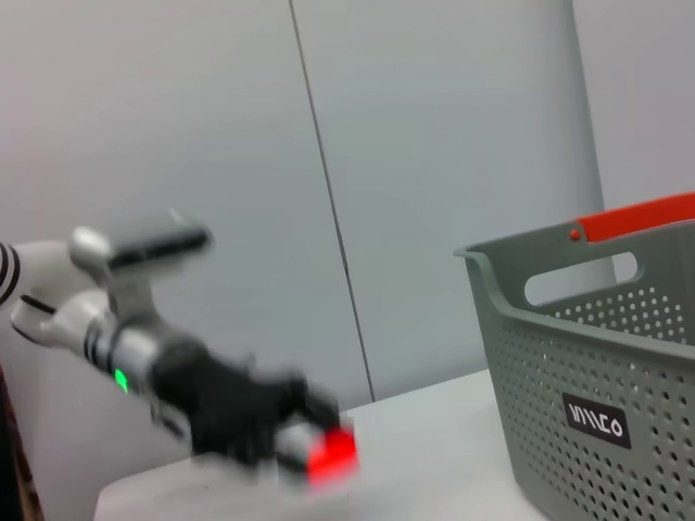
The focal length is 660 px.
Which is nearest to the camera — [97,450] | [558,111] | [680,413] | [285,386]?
[680,413]

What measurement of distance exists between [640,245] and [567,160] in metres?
0.34

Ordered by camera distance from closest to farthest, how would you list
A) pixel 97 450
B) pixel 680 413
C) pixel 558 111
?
pixel 680 413
pixel 97 450
pixel 558 111

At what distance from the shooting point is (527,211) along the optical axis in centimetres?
88.6

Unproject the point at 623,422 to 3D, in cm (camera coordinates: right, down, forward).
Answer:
(14.2, 8.5, 35.3)

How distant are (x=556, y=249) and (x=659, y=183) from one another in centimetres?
27.8

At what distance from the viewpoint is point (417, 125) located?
839 millimetres

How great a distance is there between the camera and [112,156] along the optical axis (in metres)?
0.75

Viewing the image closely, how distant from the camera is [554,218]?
0.90 m

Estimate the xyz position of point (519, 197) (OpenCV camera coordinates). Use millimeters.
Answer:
(219, -88, 882)

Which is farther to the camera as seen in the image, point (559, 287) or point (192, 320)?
point (559, 287)

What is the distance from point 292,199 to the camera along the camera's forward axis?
2.651ft

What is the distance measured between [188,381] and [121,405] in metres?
0.34

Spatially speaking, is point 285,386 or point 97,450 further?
point 97,450

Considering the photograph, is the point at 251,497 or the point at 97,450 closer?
the point at 251,497

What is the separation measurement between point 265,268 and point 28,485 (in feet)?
1.19

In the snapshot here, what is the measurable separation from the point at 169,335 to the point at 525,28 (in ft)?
2.02

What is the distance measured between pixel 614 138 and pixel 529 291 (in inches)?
8.79

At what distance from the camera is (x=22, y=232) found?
735mm

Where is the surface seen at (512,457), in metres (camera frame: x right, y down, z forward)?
(0.123, 0.154, 0.521)

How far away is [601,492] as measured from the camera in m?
0.39

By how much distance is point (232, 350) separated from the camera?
0.80 metres

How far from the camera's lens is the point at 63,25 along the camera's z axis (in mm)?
727
